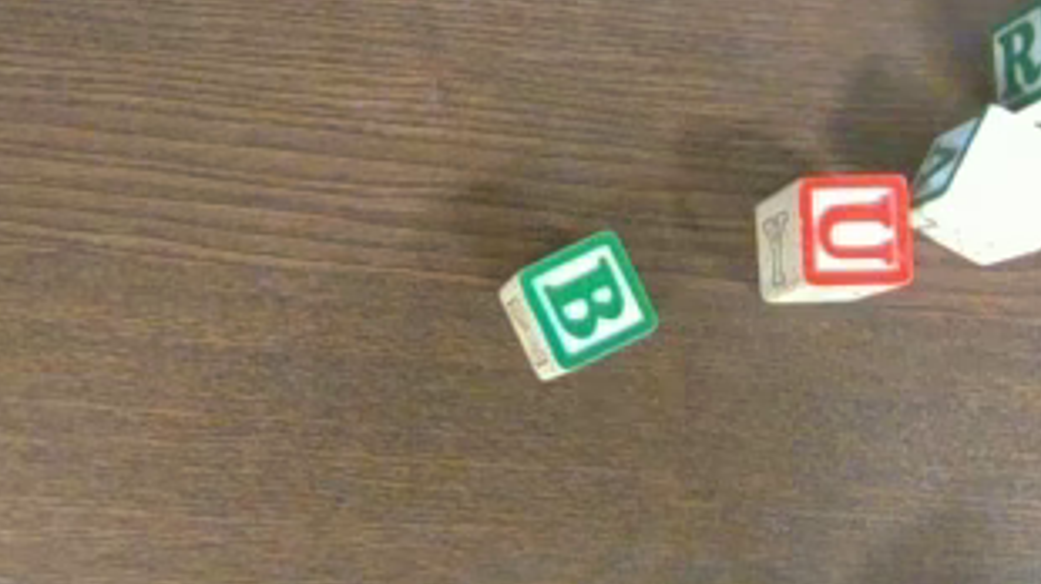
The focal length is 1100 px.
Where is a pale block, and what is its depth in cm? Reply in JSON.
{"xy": [1002, 172], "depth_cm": 29.6}
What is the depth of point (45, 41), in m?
0.326
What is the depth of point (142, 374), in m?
0.319
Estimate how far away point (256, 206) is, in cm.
32.3
